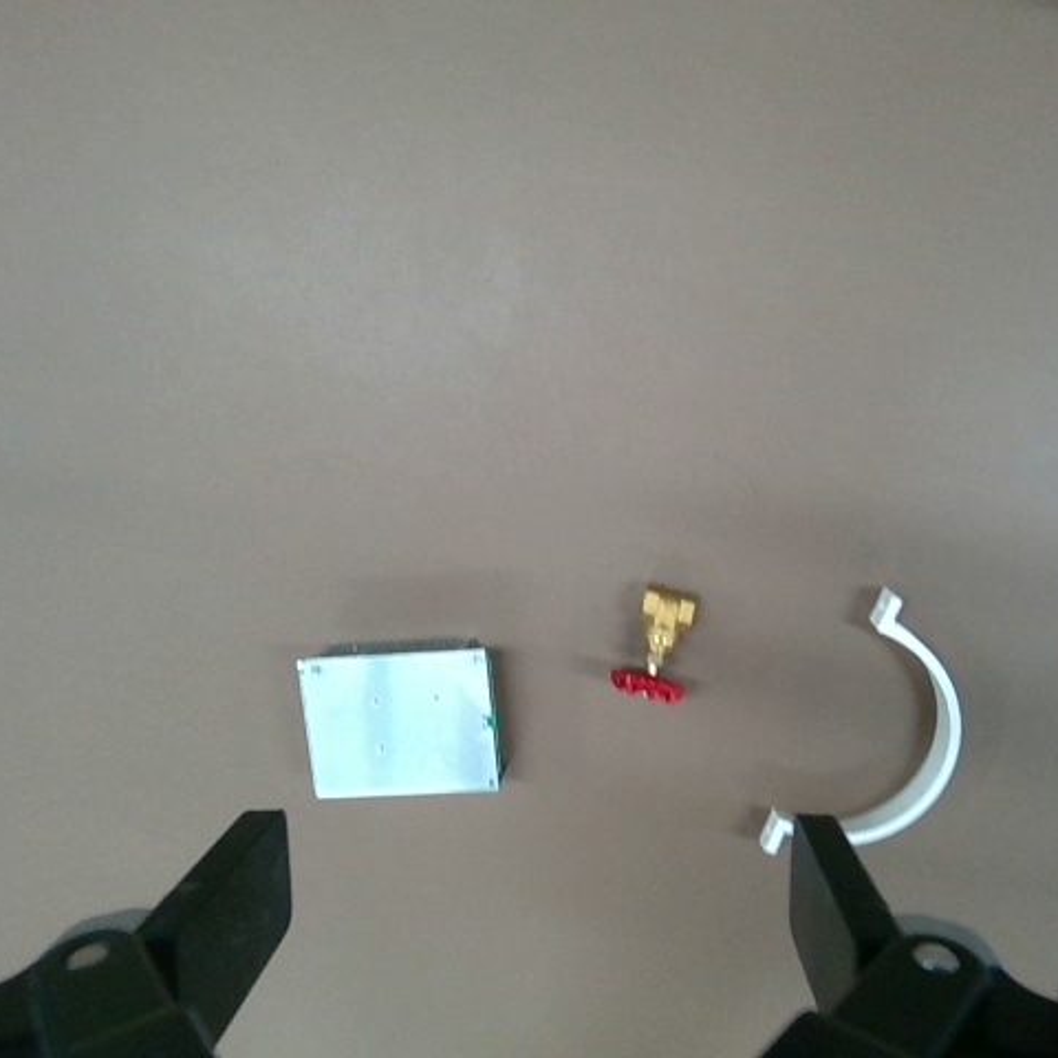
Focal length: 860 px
If a robot misplaced the red handle onto the white curved clip's location, which direction in the image fixes it, right or left?
left
If I tell you to grab whichever is farther right in the image, which do you take, the red handle or the white curved clip?
the white curved clip
